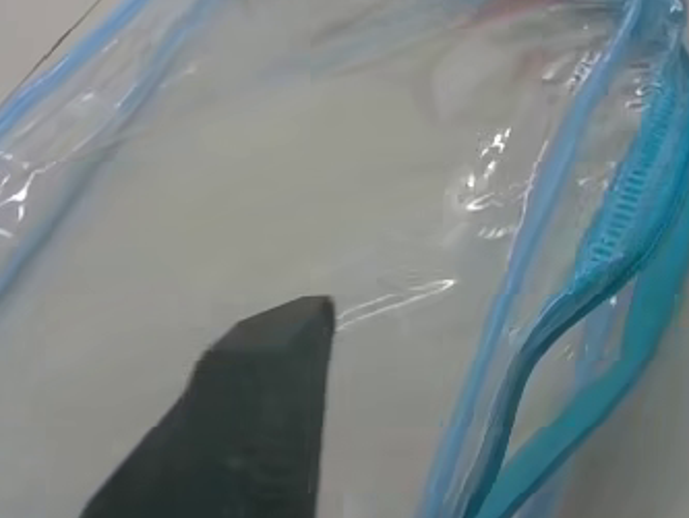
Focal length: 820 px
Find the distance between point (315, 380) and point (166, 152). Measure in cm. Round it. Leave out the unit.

20

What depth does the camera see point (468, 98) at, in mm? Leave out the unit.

244

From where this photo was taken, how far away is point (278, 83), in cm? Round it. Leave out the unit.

28

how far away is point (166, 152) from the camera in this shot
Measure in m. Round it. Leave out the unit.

0.28

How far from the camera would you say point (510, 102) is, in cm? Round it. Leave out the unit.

24

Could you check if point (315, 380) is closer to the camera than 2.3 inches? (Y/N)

N

